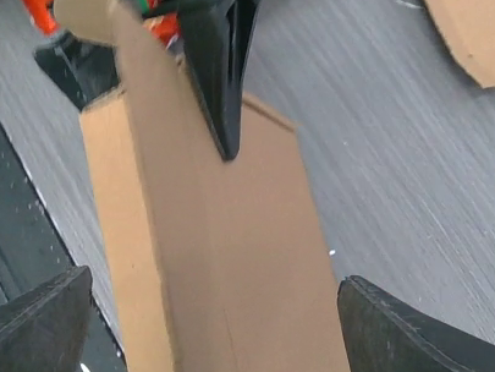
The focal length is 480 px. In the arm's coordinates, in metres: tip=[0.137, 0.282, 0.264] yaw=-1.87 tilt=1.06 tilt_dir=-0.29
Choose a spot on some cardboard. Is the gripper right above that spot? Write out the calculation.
Cardboard: at (224, 284)
Where the gripper would land: (215, 288)
Gap right in the picture: about 0.004 m
Gap up in the picture: about 0.002 m
Picture right, in the arm's axes = (cos(yaw), sin(yaw)) = (cos(-1.87), sin(-1.87)) = (-0.295, -0.956)
Picture up, in the arm's axes = (-sin(yaw), cos(yaw)) = (0.956, -0.295)
Move = gap right * picture right + gap up * picture up = 0.004 * (-0.295, -0.956) + 0.002 * (0.956, -0.295) = (0.001, -0.004) m
Target = tip + move = (0.137, 0.282) + (0.001, -0.004) = (0.138, 0.278) m
Length of the move = sqrt(0.001^2 + (-0.004)^2) = 0.004 m
Lined up (within 0.02 m)? 0.004 < 0.02, so yes
